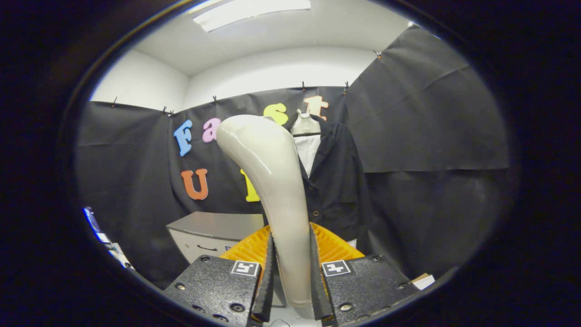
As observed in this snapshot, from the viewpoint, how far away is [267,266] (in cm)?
6.9

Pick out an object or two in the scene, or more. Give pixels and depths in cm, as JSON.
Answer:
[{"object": "garment steamer", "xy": [272, 181], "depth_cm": 11.3}]

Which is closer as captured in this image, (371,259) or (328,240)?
(371,259)

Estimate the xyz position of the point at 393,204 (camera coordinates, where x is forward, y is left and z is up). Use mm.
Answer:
(453, -385, -168)

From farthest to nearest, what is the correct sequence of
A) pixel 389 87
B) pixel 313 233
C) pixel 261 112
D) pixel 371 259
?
1. pixel 261 112
2. pixel 389 87
3. pixel 313 233
4. pixel 371 259

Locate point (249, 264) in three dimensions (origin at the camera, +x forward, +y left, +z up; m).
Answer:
(0.062, 0.026, -0.065)

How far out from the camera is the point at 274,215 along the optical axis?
0.363ft

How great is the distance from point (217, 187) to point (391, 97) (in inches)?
40.93

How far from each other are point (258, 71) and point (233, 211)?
44.21 inches

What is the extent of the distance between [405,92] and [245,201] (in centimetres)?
98.4

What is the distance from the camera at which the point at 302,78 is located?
0.826m

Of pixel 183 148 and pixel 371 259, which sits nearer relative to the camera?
pixel 371 259

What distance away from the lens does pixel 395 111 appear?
1.249ft

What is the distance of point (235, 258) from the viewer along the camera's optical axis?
2.87 inches

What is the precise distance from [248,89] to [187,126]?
530 mm

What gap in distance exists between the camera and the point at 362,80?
19.87 inches

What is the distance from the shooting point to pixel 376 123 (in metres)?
0.516

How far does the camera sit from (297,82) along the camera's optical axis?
82.7 cm
